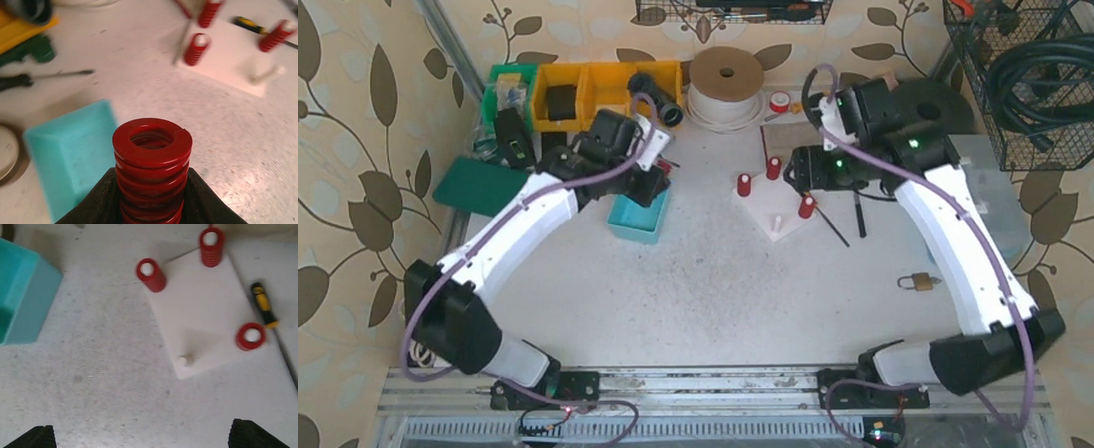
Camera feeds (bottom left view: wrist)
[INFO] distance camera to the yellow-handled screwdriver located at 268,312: 33cm
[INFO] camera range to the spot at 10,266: 43cm
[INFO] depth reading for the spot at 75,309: 41cm
